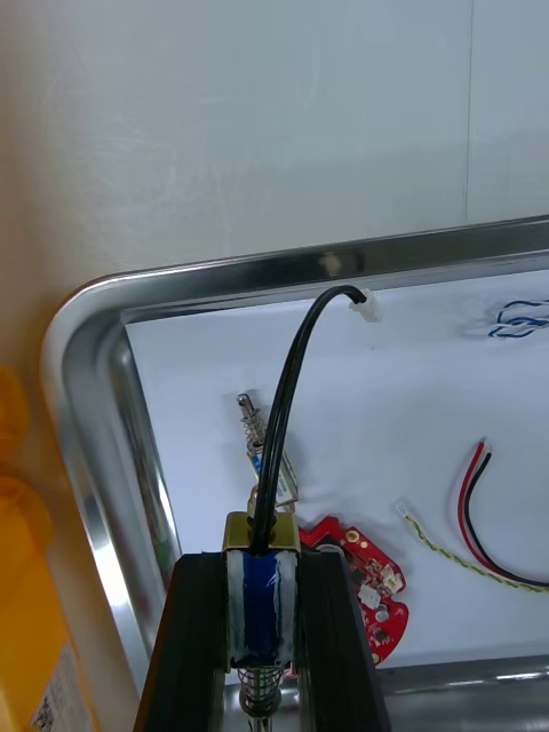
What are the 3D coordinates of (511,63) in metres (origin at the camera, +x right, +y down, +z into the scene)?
(0.088, -0.103, 0.157)

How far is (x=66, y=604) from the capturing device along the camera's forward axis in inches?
9.31

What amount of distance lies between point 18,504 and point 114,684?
0.443 ft

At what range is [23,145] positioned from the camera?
16.8 cm

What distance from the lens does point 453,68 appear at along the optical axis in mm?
158

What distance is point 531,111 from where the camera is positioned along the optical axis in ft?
0.532

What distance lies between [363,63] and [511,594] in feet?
0.840

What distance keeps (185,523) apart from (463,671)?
17.6 centimetres

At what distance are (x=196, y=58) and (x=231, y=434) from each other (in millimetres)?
148

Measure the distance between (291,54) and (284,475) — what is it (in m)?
0.162

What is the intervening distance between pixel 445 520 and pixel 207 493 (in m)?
0.115

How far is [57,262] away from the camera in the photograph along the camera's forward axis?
181 millimetres

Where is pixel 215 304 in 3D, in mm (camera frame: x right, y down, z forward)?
(-19, -20, 183)

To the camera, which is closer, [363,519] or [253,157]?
[253,157]

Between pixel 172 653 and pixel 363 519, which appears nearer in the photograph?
pixel 172 653

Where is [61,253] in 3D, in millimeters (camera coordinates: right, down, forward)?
(-82, -41, 180)

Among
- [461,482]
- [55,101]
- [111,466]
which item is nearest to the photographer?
[55,101]

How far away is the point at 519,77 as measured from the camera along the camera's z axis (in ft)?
0.521

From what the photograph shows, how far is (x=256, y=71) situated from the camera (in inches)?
6.28

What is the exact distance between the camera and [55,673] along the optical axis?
21.9cm

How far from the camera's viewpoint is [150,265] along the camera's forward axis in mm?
181

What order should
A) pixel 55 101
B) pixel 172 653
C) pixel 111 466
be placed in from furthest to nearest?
pixel 111 466
pixel 55 101
pixel 172 653
